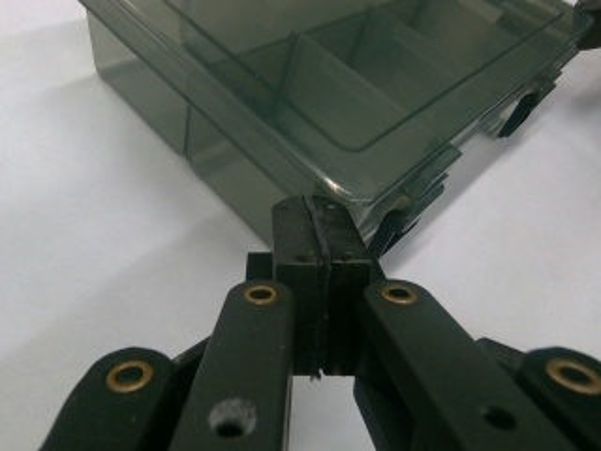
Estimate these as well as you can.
The estimated depth of the point at (286, 200) from the camera is 10.9 centimetres.
In this image, the depth of the box located at (316, 85) is roughly 14.5 centimetres.
The z-distance from the camera to the point at (246, 299) is 6.9 centimetres.
The point at (553, 138) has a depth from the camera of 23.4 centimetres.
Looking at the point at (348, 331) and the point at (106, 241), the one further back is the point at (106, 241).
